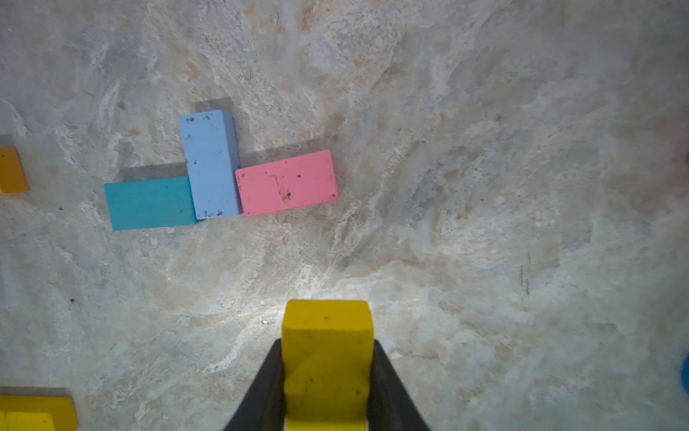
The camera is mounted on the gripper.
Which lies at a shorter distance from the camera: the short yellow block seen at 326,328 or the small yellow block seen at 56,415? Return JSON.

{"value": "short yellow block"}

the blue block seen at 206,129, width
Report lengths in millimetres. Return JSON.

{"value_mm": 31}

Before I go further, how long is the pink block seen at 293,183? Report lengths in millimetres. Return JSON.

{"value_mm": 60}

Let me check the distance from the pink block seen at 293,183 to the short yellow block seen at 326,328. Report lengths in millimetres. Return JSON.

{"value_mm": 91}

